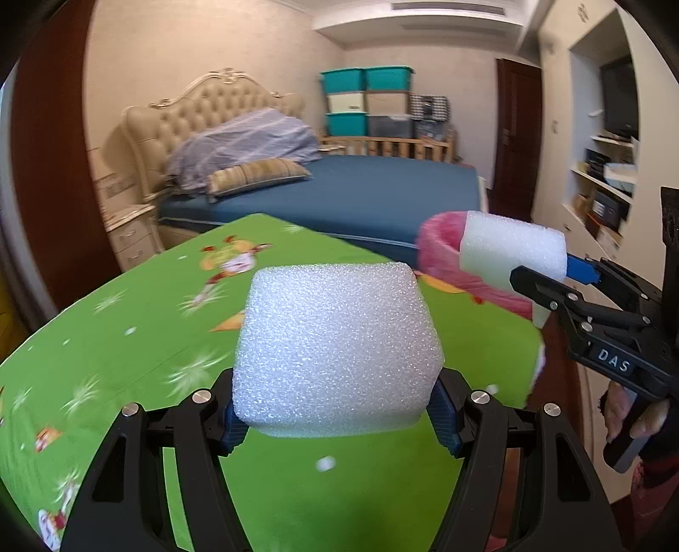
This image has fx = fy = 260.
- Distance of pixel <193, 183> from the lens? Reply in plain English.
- The distance between the lens and pixel <193, 183> is 53.4in.
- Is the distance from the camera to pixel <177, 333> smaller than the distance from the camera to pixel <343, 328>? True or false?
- false
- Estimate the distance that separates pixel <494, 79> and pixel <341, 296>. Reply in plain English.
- The 3D distance between pixel <494, 79> and pixel <341, 296> comes to 164.2in.
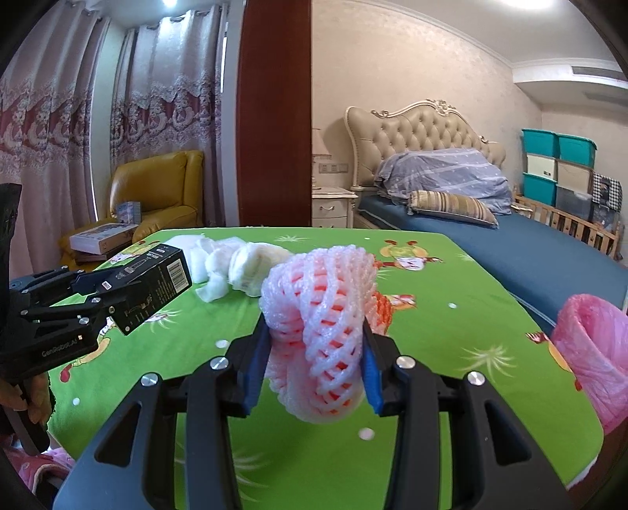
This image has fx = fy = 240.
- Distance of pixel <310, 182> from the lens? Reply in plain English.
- The distance between the lens and pixel <310, 182> is 33.8in.
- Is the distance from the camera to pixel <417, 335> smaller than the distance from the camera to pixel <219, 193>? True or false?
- true
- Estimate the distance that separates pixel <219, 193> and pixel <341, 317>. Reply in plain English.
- The 3D distance between pixel <219, 193> and pixel <341, 317> comes to 74.4in.
